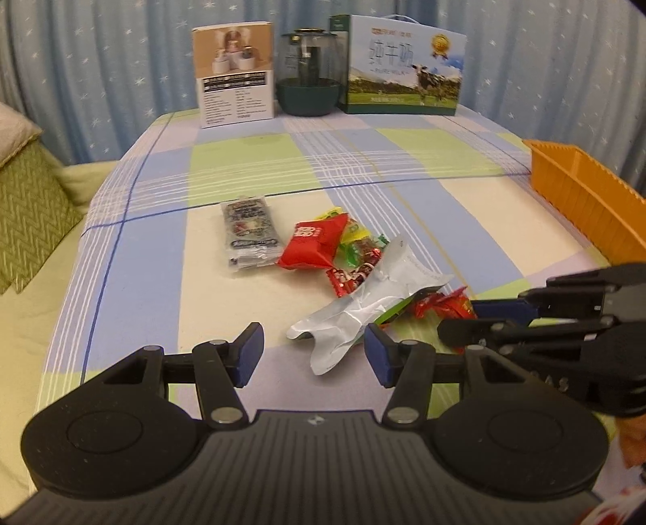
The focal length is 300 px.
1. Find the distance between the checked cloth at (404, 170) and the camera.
14.5 inches
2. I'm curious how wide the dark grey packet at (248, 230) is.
1.6 inches
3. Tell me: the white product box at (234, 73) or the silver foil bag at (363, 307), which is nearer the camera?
the silver foil bag
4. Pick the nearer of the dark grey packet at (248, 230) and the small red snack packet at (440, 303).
the small red snack packet
